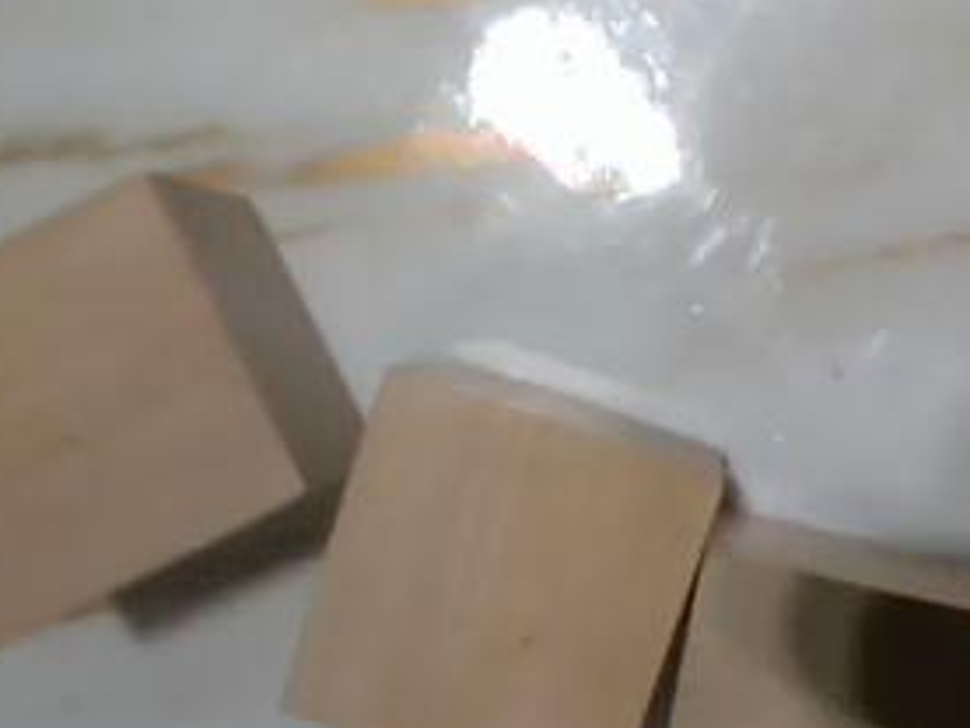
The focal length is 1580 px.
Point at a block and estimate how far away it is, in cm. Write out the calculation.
Pixel: (103, 390)
Endpoints: (21, 231), (182, 554)
Apparent span = √((182 - 21)² + (554 - 231)²) = 361 px
Actual span ≈ 4.8 cm
Distance = focal length · actual span / apparent span = 1580 · 4.8 / 361 = 21.0 cm
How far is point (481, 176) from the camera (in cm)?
25.5
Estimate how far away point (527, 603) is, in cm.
21.2
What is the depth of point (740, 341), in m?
0.26
